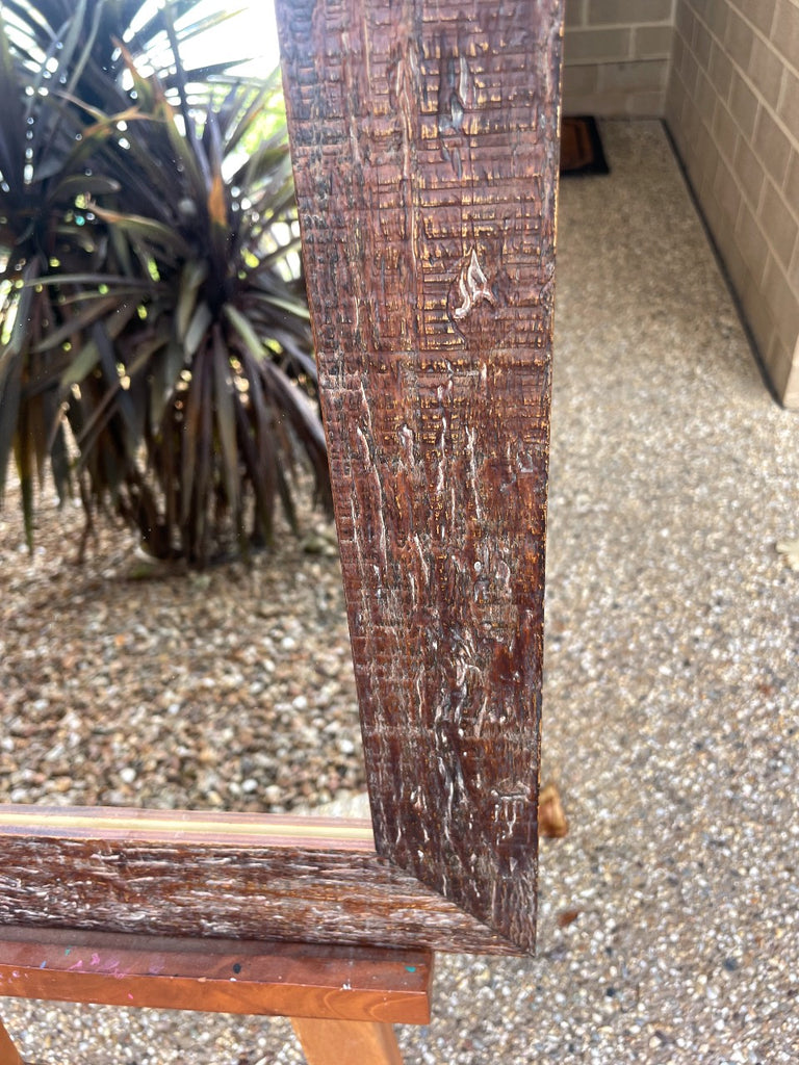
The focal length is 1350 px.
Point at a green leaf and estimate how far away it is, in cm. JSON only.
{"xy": [226, 419], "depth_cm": 228.8}
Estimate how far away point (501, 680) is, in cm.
120.8
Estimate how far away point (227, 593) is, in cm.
265.1
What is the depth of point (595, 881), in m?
1.950
